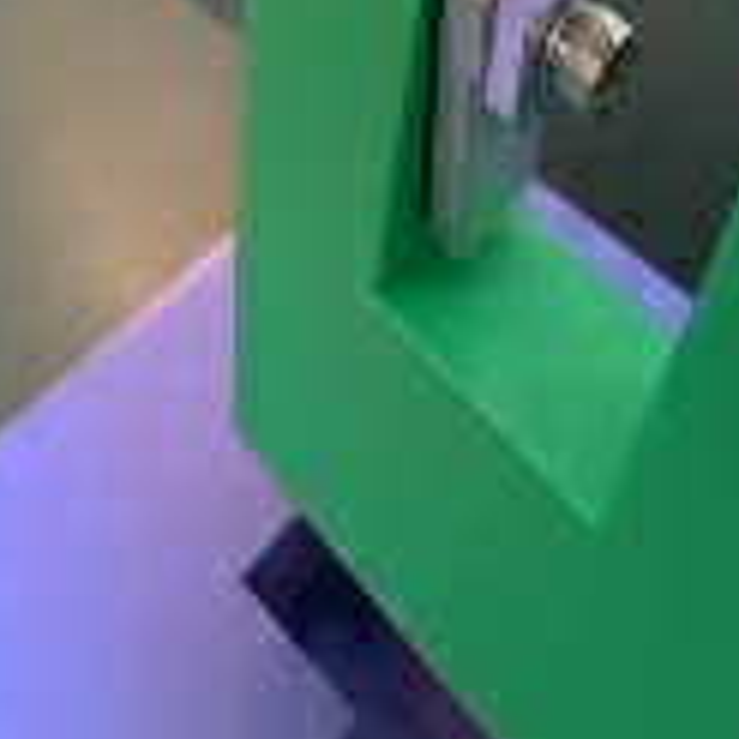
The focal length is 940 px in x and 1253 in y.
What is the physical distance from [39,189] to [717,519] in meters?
0.29

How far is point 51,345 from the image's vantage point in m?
0.30

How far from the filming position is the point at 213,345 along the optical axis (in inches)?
9.43

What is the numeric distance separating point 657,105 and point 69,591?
0.24 meters

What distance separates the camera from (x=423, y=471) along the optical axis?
0.15 metres

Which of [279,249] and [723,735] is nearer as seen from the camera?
[723,735]

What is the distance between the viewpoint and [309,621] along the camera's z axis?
0.795 feet

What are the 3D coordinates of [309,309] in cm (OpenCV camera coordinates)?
(-1.0, -0.7, 15.0)

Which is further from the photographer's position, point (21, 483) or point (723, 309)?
point (21, 483)

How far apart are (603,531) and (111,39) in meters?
0.33

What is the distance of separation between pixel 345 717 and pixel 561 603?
70mm

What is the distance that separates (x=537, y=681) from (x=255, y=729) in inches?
2.59

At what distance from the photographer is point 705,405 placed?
4.11 inches

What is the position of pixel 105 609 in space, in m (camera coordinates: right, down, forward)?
(-0.056, 0.038, 0.199)

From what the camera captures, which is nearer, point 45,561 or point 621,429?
point 621,429

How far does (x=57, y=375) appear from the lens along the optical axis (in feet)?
0.98

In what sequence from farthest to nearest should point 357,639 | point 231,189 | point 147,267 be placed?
1. point 231,189
2. point 147,267
3. point 357,639

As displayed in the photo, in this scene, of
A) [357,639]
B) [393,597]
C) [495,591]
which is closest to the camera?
[495,591]

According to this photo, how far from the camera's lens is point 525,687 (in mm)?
152

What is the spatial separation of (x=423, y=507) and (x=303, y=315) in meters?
0.03

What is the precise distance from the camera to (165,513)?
21.3cm

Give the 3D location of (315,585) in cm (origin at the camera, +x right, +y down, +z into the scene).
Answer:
(-1.4, 4.1, 23.9)

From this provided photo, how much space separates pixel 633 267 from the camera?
26.5cm
